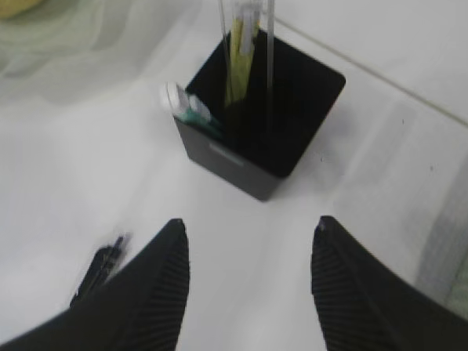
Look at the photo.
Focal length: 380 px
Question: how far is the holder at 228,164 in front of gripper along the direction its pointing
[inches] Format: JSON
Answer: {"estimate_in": 4.4}

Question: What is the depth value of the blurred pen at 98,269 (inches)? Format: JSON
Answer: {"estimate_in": 10.6}

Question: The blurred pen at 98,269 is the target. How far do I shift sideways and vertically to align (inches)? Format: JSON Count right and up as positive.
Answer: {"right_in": -4.0, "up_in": -4.5}

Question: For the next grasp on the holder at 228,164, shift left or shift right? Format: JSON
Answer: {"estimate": "left"}

